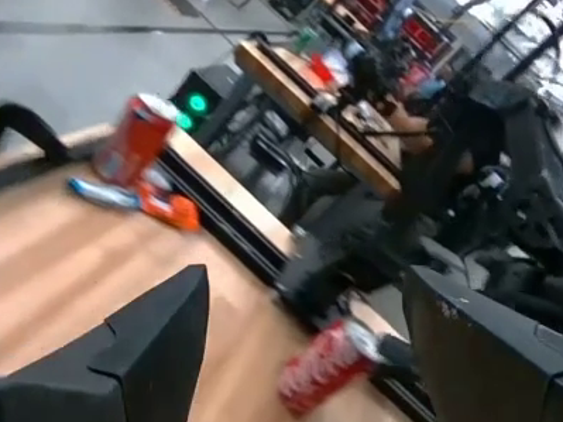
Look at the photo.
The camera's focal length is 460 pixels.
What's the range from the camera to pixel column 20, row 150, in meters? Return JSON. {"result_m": 0.512}
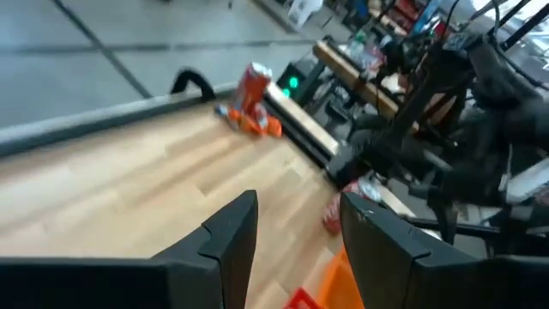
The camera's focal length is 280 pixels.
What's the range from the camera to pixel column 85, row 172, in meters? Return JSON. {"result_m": 0.395}
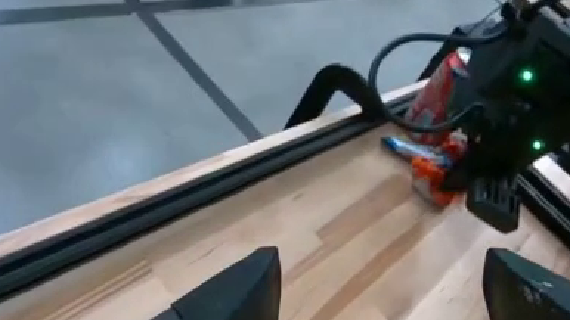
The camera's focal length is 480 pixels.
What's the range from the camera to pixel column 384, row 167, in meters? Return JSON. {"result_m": 0.559}
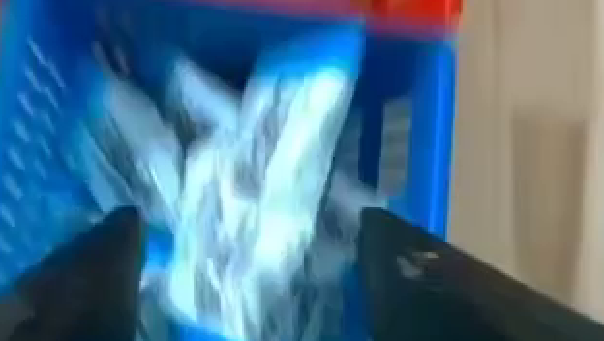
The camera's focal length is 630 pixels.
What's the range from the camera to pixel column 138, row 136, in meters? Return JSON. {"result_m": 0.165}
